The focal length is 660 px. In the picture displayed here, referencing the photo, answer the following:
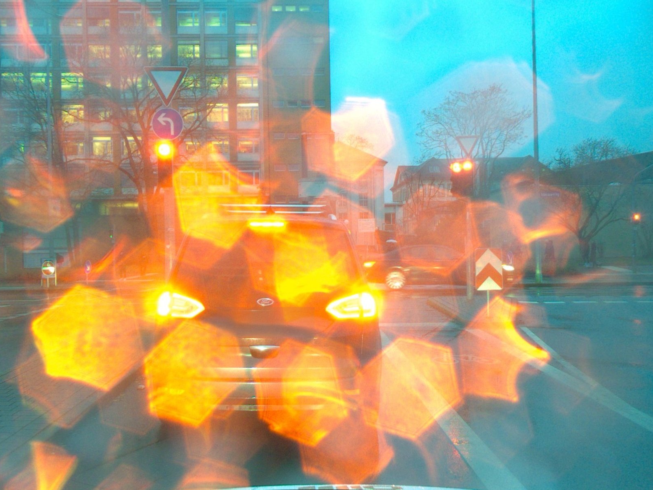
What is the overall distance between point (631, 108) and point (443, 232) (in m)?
3.89

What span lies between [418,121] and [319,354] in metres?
11.7

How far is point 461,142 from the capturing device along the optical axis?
1560 centimetres

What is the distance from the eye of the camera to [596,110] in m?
11.9

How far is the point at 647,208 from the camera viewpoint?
4554 cm

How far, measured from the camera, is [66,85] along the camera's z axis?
39.0ft

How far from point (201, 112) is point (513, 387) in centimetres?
763

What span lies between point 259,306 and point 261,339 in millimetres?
216

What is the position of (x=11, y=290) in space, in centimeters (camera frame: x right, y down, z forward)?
(-1325, 184, 2753)

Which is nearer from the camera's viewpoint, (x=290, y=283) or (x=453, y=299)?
(x=290, y=283)

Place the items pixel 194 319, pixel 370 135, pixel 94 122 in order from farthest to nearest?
1. pixel 370 135
2. pixel 94 122
3. pixel 194 319

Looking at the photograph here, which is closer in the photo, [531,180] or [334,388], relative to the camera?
[334,388]

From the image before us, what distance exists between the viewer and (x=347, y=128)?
1584 centimetres

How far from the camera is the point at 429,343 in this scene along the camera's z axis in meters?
12.6

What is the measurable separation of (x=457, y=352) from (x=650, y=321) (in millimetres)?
3476

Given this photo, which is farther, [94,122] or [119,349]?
[94,122]

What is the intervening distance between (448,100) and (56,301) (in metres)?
21.7

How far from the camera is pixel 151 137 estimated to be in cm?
1244

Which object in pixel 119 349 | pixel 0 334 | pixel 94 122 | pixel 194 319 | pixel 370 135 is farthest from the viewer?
pixel 0 334

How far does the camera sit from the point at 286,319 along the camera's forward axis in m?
4.70

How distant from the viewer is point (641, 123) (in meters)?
11.7

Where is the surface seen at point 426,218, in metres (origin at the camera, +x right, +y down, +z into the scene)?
(1.91, -0.49, 12.65)

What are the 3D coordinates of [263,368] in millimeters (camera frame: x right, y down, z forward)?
(-441, 823, 4588)
